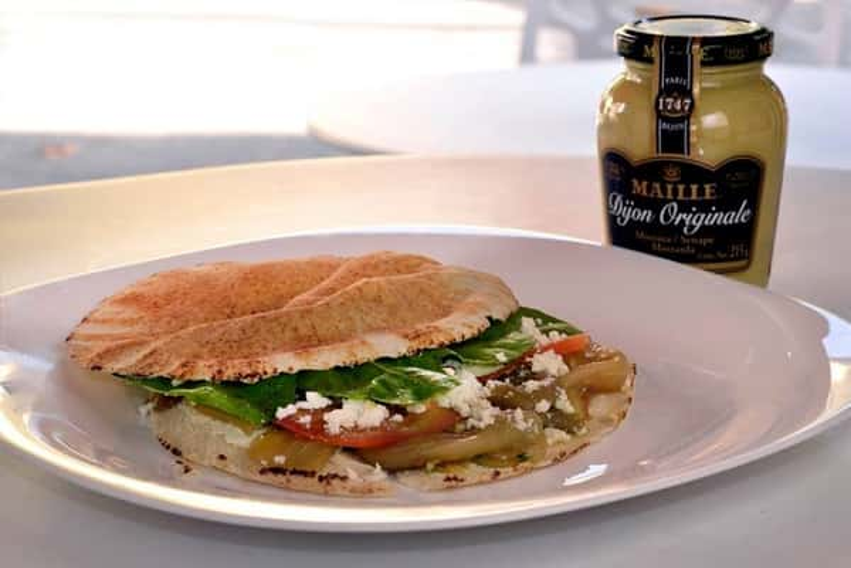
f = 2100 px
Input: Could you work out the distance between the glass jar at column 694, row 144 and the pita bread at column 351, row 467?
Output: About 20.5 centimeters
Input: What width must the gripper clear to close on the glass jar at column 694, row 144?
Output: About 6.6 centimeters
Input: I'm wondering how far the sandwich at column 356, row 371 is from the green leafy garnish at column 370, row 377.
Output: About 0.5 centimeters
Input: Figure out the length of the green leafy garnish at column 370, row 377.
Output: About 13.4 centimeters
